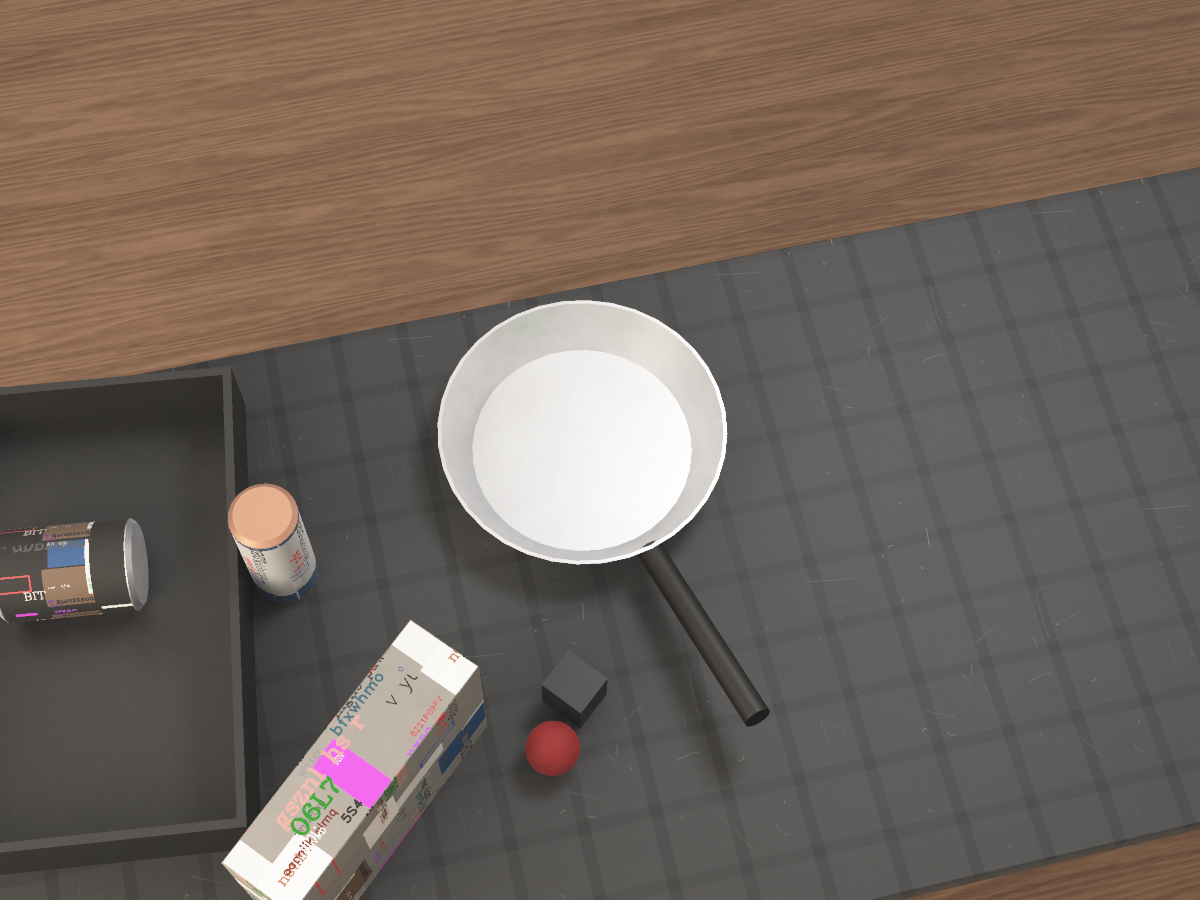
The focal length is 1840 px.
Not the pixel distance, the real one: how far is the ball at pixel column 552, row 748 from the can at pixel column 72, row 570? (in m) Answer in JSON.

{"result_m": 0.40}

What width must the gripper clear to close on the ball? (in m) Answer in JSON.

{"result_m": 0.04}

Tell me if the block at pixel column 574, row 689 would slide into a 0.073 m opening without touching the sides. Answer in JSON.

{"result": true}

